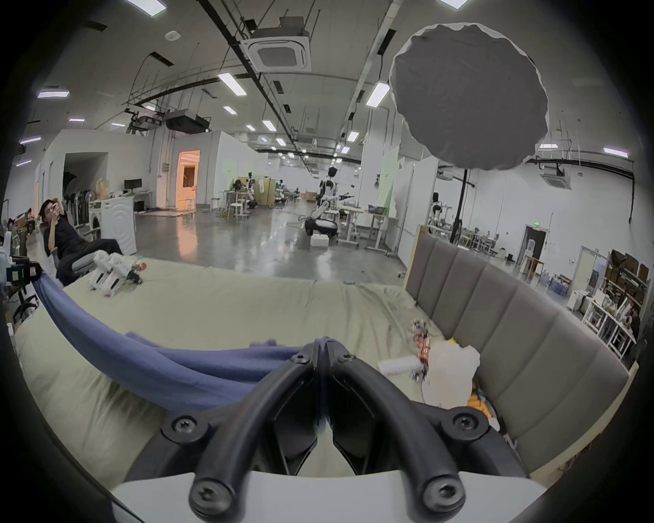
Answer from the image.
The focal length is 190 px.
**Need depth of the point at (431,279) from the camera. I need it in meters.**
0.823

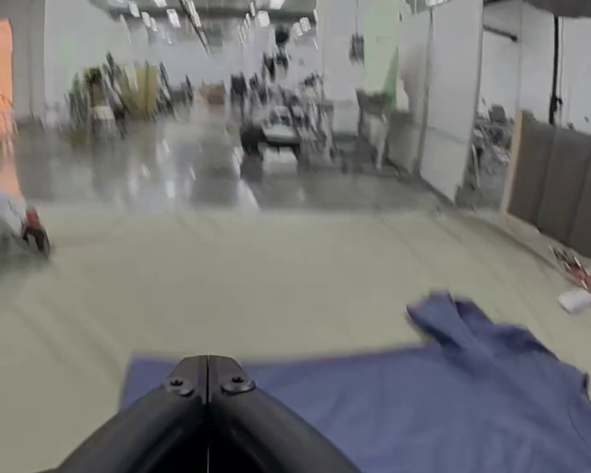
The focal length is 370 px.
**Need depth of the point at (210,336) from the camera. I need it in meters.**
0.524

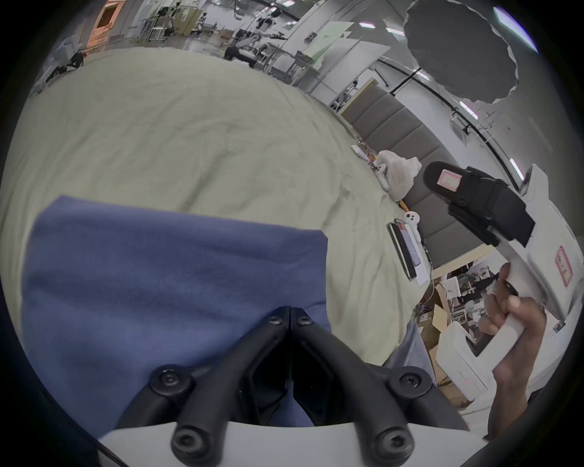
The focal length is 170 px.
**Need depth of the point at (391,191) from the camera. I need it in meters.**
0.606

